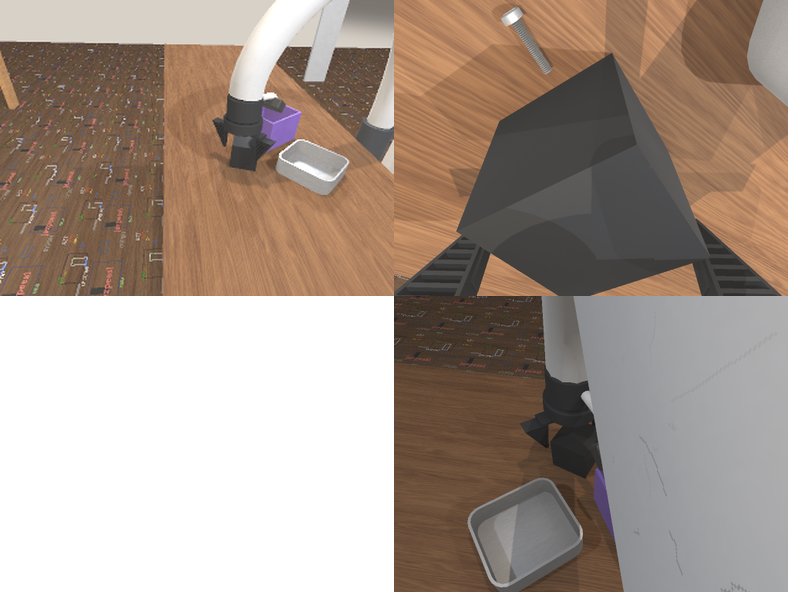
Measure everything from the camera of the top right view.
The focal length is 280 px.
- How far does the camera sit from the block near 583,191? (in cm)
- Somewhere near 7.6 cm.
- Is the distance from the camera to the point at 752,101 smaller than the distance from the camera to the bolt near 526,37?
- no
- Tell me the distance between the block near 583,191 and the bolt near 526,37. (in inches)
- About 2.5 in.
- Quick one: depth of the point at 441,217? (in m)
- I'd say 0.174 m.
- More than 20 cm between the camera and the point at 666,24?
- no
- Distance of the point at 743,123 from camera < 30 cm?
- yes
